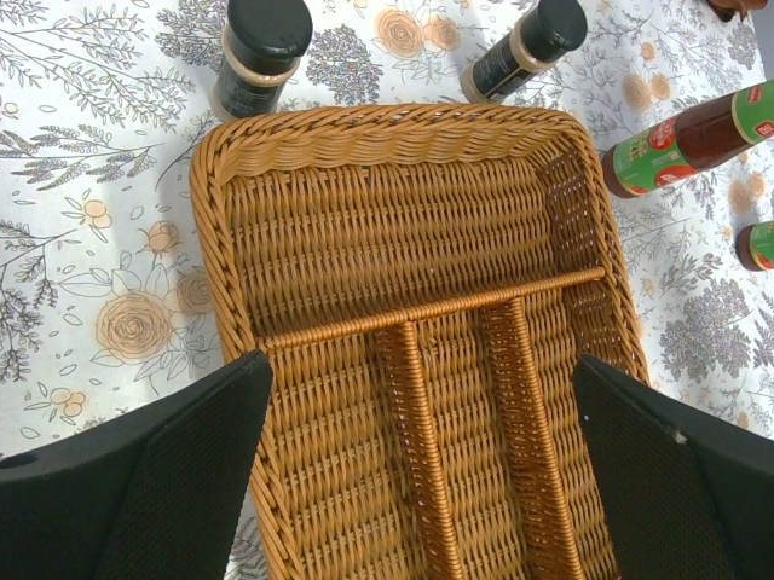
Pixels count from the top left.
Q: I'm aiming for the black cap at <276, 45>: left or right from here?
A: Left.
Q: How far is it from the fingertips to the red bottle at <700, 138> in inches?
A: Roughly 14.2 inches.
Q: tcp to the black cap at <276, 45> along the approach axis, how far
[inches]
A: Roughly 6.8 inches.
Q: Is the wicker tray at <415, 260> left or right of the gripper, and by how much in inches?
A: Left by 0.4 inches.
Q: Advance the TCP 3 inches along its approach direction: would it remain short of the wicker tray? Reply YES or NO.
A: YES.
